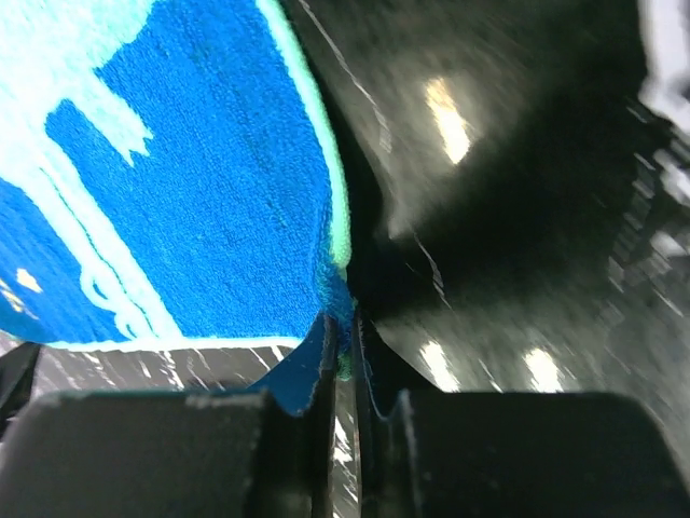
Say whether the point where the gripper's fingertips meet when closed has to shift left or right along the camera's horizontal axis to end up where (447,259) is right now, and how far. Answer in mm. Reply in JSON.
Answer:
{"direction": "right", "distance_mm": 29}

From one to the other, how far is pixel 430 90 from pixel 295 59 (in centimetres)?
3.8

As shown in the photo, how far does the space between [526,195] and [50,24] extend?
18.0 centimetres

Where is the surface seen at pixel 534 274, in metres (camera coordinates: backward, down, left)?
(-0.107, 0.003, -0.047)

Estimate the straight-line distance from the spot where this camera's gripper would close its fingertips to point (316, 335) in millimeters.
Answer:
31

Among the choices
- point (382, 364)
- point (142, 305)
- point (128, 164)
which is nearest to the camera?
point (382, 364)

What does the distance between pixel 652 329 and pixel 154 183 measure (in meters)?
0.182

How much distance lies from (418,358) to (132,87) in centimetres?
14.3

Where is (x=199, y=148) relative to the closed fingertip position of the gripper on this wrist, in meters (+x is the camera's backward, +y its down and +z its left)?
(-0.003, -0.061, 0.052)

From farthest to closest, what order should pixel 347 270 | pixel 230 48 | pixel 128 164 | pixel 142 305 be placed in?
1. pixel 142 305
2. pixel 128 164
3. pixel 347 270
4. pixel 230 48

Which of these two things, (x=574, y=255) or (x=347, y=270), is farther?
(x=347, y=270)

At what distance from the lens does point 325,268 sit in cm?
14.1

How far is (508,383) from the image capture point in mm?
132

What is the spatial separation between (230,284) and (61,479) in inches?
6.52

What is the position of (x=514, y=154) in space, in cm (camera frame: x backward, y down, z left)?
(-9.4, -2.4, -3.7)

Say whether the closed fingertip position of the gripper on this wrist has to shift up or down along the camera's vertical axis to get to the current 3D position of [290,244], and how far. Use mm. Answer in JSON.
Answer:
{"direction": "up", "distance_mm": 26}

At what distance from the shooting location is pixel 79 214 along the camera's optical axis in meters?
0.238

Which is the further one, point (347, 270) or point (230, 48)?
point (347, 270)

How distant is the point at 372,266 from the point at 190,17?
0.091 m

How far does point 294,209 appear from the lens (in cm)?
14.3

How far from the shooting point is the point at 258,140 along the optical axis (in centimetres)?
13.5

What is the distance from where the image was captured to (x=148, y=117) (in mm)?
157

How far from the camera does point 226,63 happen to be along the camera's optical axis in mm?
124

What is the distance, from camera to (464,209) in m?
0.108

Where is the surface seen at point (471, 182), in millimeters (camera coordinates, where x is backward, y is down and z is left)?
(-103, -20, -30)

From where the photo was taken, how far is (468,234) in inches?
4.37

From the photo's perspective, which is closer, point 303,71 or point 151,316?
point 303,71
